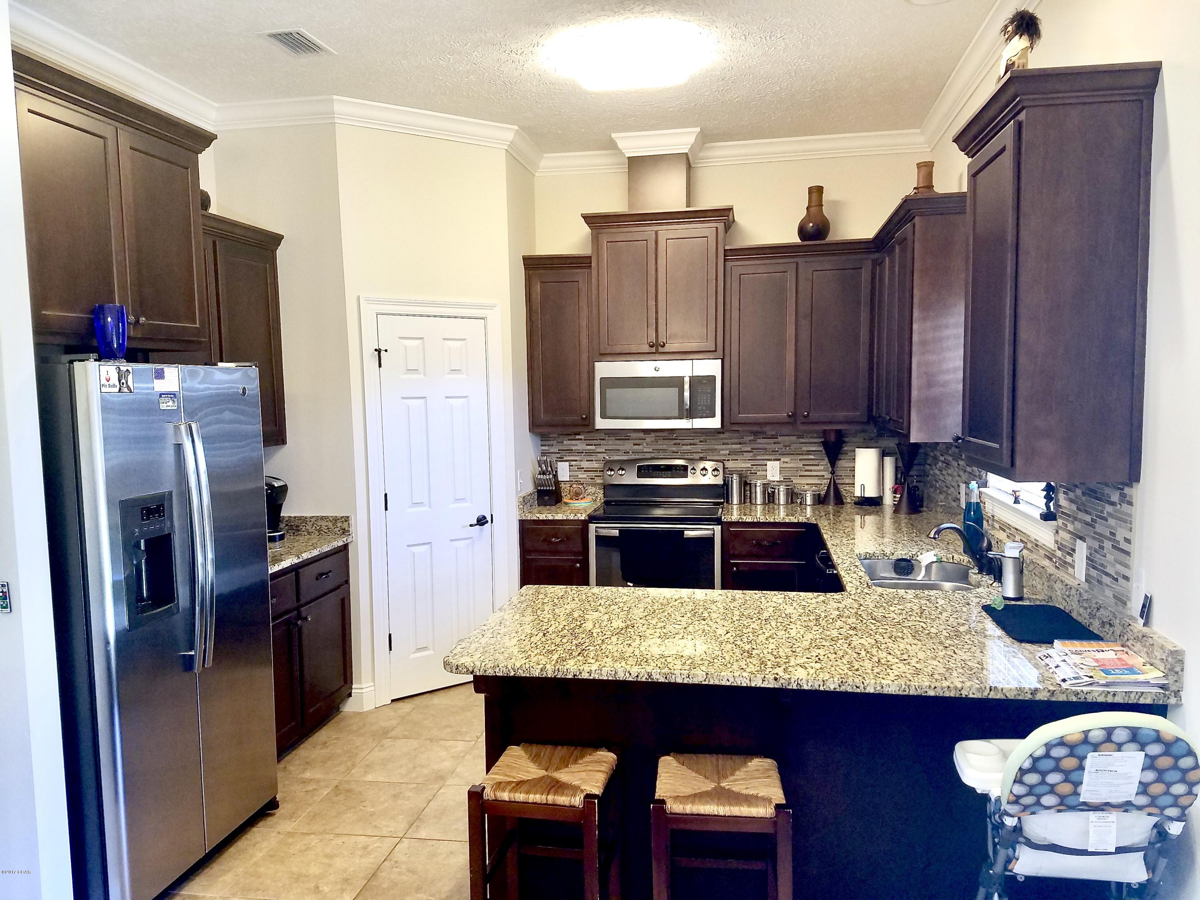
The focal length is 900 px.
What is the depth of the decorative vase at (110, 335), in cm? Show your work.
Edge pixels: (110, 303), (110, 360)
Real size ≈ 17.7 cm
Size in the image = 360 - 303 = 57 px
Distance = focal length * real size / size in the image = 900 * 17.7 / 57 = 279.5 cm
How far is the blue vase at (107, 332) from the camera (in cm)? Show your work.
Edge pixels: (110, 303), (109, 360)
Real size ≈ 17.8 cm
Size in the image = sqrt((110 - 109)^2 + (360 - 303)^2) = 57 px
Distance = focal length * real size / size in the image = 900 * 17.8 / 57 = 281.1 cm
